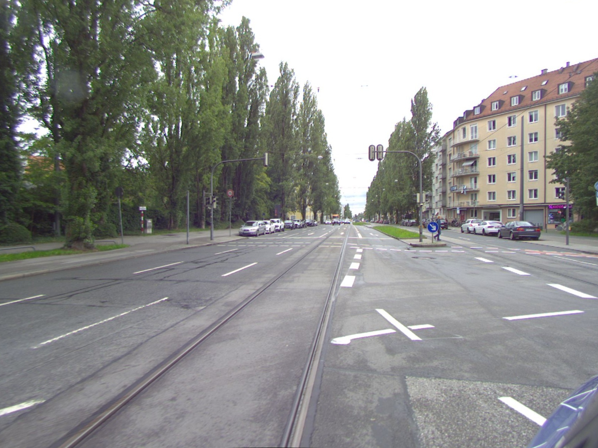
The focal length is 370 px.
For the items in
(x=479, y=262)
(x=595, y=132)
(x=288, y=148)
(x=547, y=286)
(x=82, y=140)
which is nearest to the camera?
(x=547, y=286)

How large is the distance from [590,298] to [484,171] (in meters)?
62.5

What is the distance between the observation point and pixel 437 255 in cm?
1539

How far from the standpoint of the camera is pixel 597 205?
29569 millimetres

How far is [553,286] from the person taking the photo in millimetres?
8219

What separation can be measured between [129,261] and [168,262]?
5.51 ft

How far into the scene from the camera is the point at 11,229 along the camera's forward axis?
1878 cm

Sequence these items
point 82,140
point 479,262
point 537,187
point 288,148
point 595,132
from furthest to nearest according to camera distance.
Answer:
1. point 537,187
2. point 288,148
3. point 595,132
4. point 82,140
5. point 479,262

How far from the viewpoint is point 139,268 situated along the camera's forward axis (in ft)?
37.1

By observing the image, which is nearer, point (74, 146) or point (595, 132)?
point (74, 146)

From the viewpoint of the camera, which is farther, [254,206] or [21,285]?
[254,206]

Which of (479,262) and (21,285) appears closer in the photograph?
(21,285)

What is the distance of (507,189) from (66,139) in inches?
2446

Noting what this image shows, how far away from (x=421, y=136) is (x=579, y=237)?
49456 mm

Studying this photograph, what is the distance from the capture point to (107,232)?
2513cm

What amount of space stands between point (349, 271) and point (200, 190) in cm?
3477

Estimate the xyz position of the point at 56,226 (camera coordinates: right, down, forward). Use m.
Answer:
(-15.38, 0.17, 22.60)

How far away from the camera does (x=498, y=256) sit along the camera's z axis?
14184mm

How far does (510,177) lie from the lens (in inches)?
2370

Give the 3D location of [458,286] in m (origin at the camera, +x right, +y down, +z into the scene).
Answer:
(3.38, 1.29, 8.18)

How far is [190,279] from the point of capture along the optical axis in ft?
29.6

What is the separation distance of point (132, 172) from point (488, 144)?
56.1 m

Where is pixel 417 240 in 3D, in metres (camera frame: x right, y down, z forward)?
(6.86, 0.96, 22.13)
